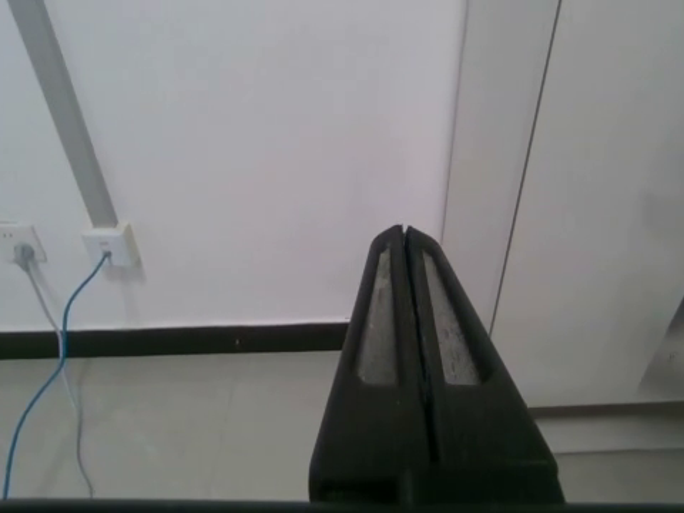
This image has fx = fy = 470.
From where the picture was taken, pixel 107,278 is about 32 in away.
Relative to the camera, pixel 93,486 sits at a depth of 28 in.
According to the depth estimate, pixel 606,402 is 26 in from the camera.
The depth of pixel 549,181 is 17 in.
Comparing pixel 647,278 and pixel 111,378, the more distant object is pixel 111,378.
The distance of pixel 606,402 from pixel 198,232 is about 26 in.
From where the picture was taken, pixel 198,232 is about 30 in away.
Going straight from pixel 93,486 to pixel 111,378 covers 8 in.
